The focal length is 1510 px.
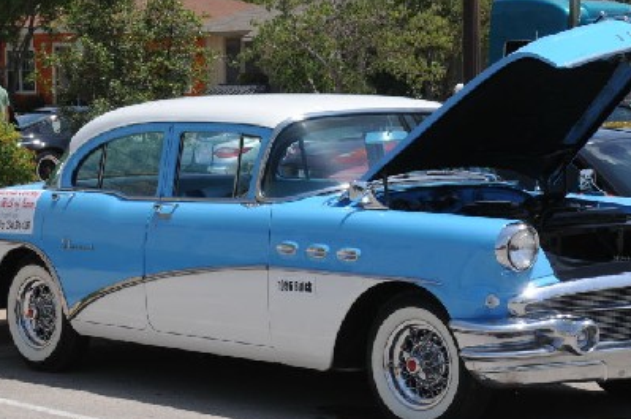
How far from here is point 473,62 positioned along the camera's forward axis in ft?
63.2

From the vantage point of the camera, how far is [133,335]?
9.11m

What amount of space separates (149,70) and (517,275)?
17589 mm

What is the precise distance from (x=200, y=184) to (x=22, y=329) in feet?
6.13

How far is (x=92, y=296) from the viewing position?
9.25 meters

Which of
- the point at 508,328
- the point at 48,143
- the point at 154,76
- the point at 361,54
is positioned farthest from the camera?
the point at 361,54

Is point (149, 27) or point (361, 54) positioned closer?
point (149, 27)

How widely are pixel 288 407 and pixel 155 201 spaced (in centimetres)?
146

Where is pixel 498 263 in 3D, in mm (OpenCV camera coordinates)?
(880, 258, 7259)

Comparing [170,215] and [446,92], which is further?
[446,92]

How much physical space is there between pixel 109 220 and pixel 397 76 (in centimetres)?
3121

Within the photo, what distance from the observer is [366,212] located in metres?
7.92

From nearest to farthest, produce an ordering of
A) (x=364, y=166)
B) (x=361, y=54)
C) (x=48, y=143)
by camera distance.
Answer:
(x=364, y=166)
(x=48, y=143)
(x=361, y=54)

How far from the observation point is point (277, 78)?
1553 inches

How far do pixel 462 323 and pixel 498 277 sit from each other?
0.29 m

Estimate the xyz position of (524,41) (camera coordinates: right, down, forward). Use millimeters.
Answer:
(3484, -2798, 25230)

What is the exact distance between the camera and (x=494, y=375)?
23.9 ft

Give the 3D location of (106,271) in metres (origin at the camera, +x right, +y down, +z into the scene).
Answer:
(-1.26, 0.37, 9.14)

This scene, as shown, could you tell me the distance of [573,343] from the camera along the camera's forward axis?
7260 mm

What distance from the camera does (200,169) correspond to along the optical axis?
352 inches

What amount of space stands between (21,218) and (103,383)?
3.96ft

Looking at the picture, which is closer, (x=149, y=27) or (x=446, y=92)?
(x=149, y=27)

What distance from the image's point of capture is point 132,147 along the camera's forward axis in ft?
31.0
